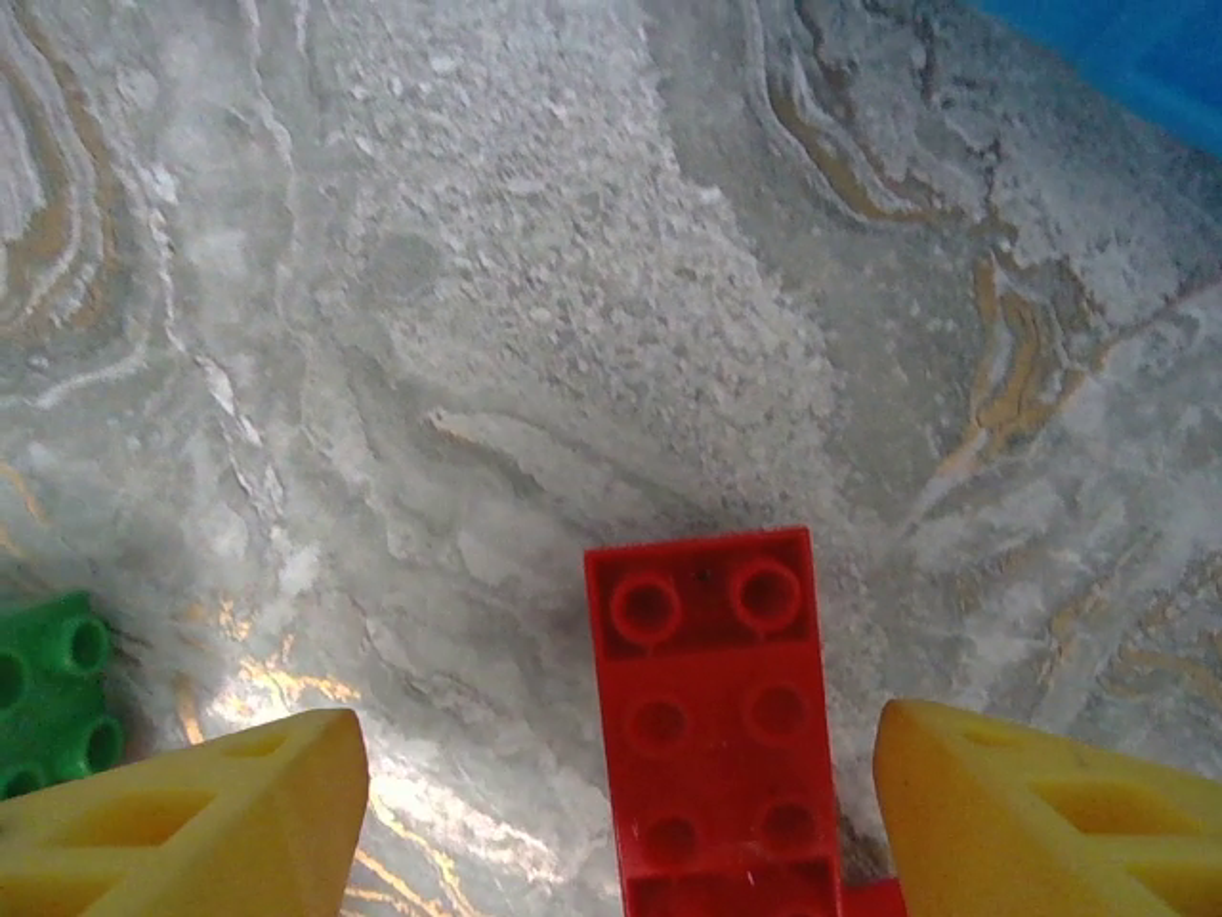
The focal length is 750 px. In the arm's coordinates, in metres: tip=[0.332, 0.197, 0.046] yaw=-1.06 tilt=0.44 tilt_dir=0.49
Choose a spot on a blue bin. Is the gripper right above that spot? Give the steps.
Blue bin: pixel (1152, 52)
Going straight down, the gripper lands at: (620, 713)
Error right in the image ≈ 0.062 m
Error up in the image ≈ 0.081 m
Image right, in the arm's axes = (cos(yaw), sin(yaw)) = (cos(-1.06), sin(-1.06)) = (0.489, -0.872)
Image up, in the arm's axes = (-sin(yaw), cos(yaw)) = (0.872, 0.489)
Move = error right × image right + error up × image up = 0.062 × (0.489, -0.872) + 0.081 × (0.872, 0.489) = (0.101, -0.014) m
Target = tip + move = (0.332, 0.197) + (0.101, -0.014) = (0.433, 0.183) m
Length of the move = √(0.101² + (-0.014)²) = 0.102 m
Lined up (within 0.02 m)? 0.102 ≥ 0.02, so no
